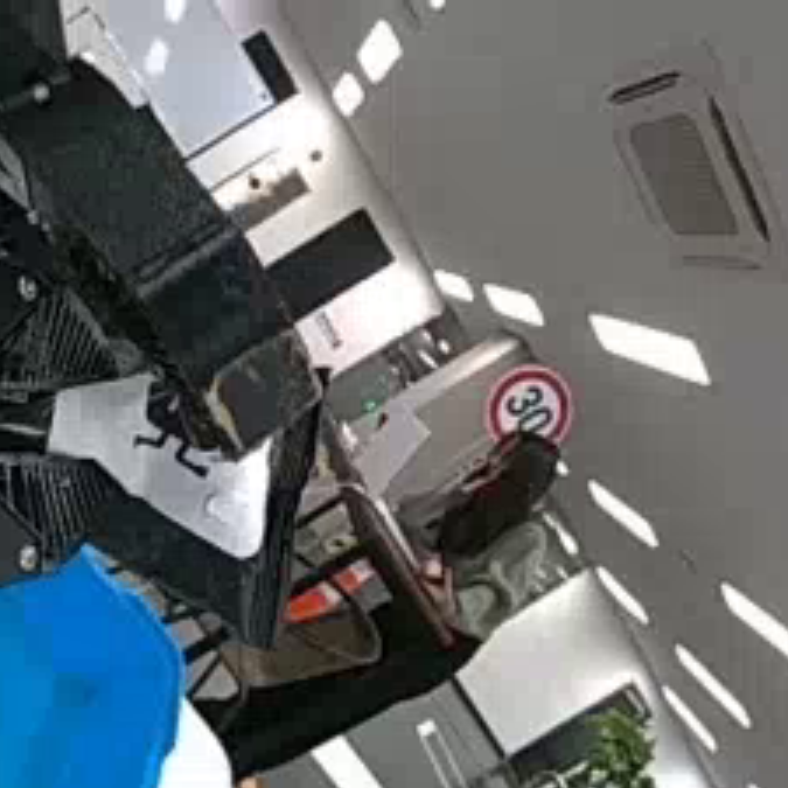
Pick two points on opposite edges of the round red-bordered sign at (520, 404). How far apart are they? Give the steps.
True span ≈ 40.7 cm
Opposite edges: (488, 404), (572, 404)
Span in the image = 572 − 488 = 84 px
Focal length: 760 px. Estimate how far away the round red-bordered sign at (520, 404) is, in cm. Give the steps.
Depth = focal length × true span ÷ span in the image = 760 × 40.7 ÷ 84 = 368.2 cm
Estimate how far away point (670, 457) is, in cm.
466.5
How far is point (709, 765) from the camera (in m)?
6.808
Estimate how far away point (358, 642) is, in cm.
201.7
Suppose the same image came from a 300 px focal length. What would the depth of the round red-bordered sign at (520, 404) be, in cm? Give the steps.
Depth = focal length × true span ÷ span in the image = 300 × 40.7 ÷ 84 = 145.4 cm
